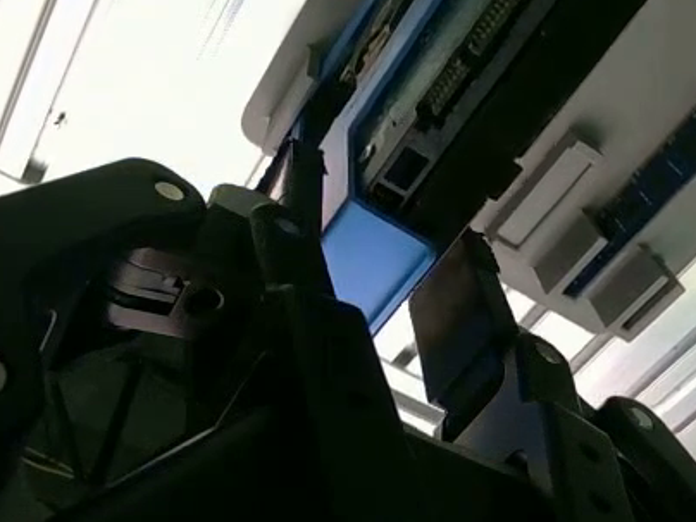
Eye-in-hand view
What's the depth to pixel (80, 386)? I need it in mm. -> 1322 mm
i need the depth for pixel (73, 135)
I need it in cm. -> 29.1 cm
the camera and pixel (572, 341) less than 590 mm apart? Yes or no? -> yes
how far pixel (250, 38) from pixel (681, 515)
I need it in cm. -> 23.0 cm
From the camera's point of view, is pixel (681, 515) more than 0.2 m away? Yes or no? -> no
